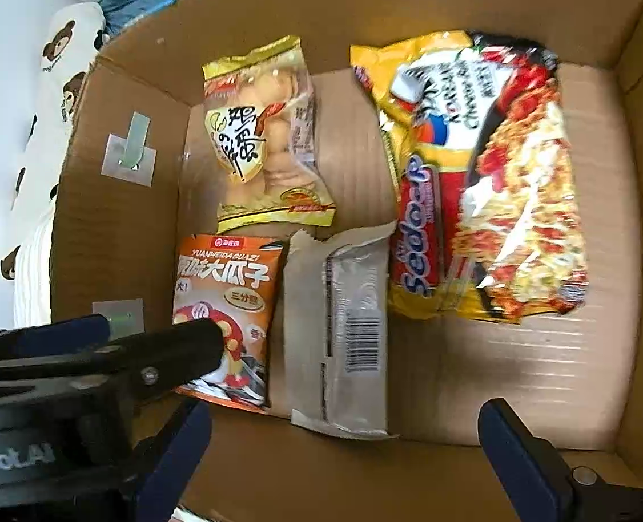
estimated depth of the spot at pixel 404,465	167mm
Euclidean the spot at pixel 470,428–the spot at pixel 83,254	275mm
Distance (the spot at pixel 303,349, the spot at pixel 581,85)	240mm
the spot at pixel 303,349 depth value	179mm
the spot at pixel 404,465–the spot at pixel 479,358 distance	76mm
